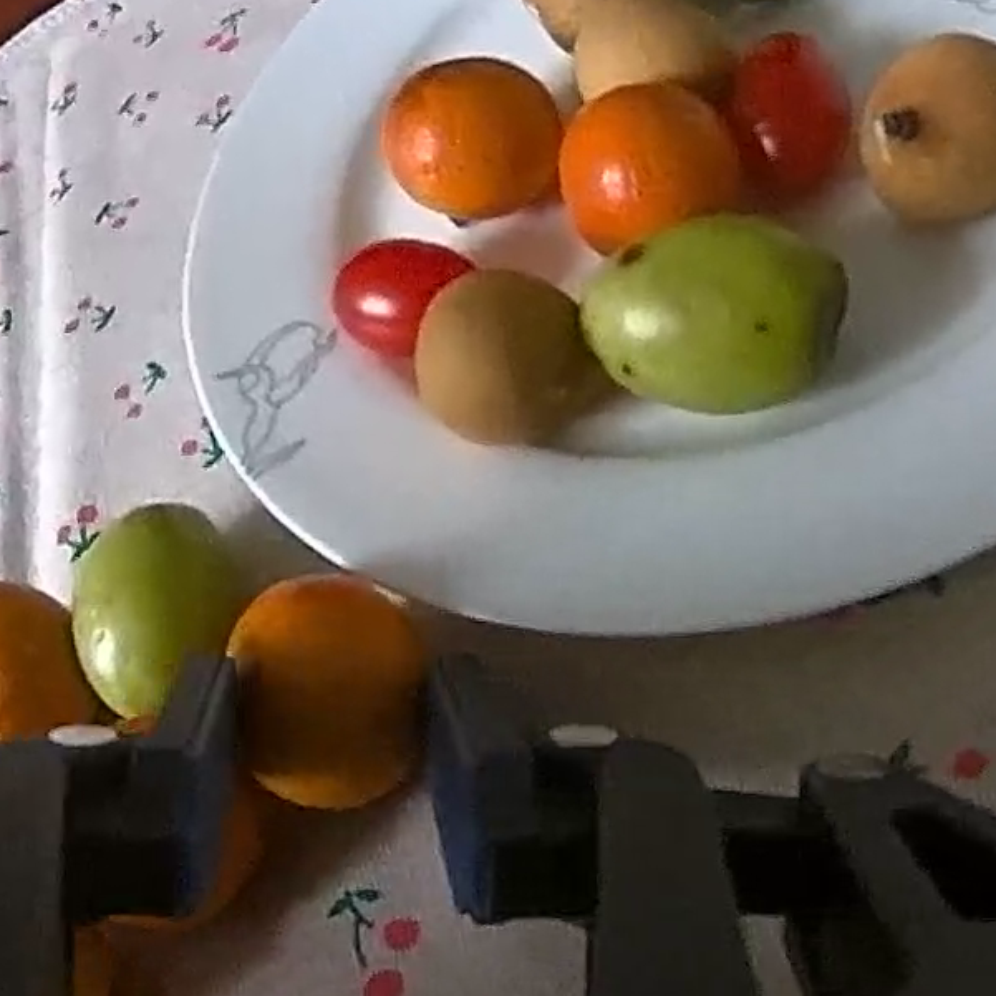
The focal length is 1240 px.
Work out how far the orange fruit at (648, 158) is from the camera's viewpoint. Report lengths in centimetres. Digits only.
17.6
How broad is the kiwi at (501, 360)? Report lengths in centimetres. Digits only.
2.6
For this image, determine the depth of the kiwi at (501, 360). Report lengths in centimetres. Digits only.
17.5
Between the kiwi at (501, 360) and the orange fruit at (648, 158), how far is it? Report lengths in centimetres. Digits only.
3.8
